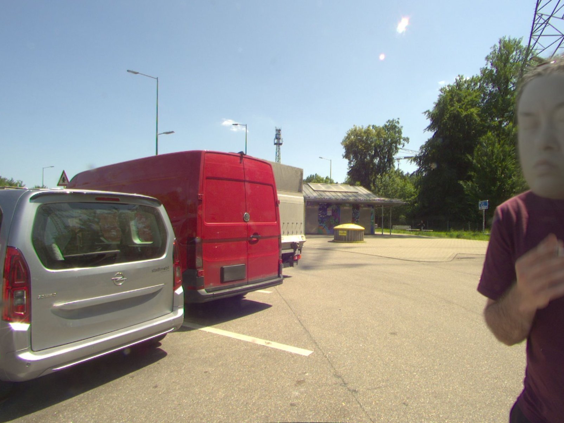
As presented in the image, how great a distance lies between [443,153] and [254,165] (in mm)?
48948

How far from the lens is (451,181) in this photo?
47007mm

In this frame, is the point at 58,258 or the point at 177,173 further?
the point at 177,173

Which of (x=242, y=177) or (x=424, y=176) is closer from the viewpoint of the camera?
(x=242, y=177)

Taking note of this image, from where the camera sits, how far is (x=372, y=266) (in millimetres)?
11339

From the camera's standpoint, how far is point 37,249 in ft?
9.53

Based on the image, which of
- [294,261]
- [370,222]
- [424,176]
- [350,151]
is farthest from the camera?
[350,151]

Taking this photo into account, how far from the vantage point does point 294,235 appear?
9.15 metres

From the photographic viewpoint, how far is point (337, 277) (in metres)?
9.08

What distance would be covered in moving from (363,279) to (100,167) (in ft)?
21.1

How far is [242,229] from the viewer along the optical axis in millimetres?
5488

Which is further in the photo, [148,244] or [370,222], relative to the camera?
[370,222]

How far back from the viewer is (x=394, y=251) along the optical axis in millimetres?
16329

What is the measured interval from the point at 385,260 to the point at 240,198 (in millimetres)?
9084

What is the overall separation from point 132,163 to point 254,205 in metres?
2.33

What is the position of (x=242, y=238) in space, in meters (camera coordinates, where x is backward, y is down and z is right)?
(-5.47, 0.40, -0.61)

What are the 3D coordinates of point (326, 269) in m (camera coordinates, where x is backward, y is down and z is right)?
(-10.81, 1.75, 1.40)

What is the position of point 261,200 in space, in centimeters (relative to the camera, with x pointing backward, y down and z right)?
(-587, -17, -35)

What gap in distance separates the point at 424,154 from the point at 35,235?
180 ft

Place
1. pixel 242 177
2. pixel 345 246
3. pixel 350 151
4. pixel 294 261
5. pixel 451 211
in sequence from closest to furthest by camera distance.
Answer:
pixel 242 177 < pixel 294 261 < pixel 345 246 < pixel 451 211 < pixel 350 151

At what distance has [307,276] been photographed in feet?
30.7

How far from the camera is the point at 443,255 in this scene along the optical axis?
1463 centimetres

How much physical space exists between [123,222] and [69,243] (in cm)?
118
